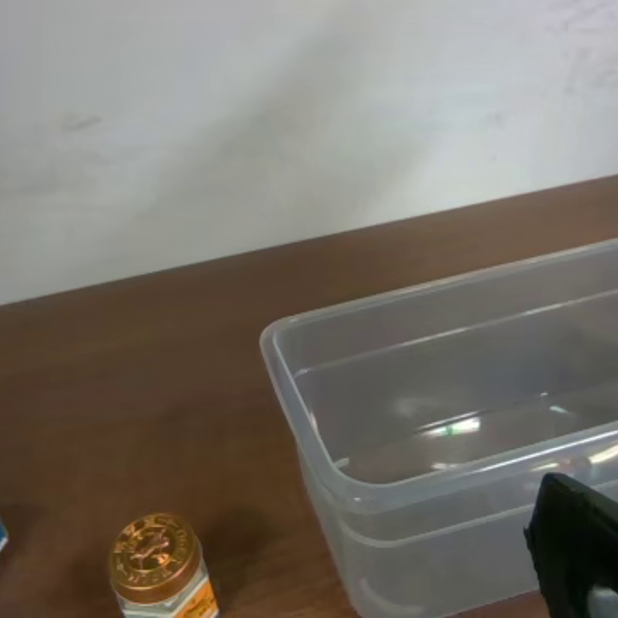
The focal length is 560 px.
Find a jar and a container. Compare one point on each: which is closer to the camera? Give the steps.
Jar: pixel (157, 563), depth ≈ 23.2 cm
Container: pixel (478, 380), depth ≈ 34.2 cm
Compare the depths: 23.2 < 34.2
Closer to the camera: jar
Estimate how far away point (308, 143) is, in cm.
60.1
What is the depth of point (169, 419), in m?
0.397
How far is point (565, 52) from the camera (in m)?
0.616
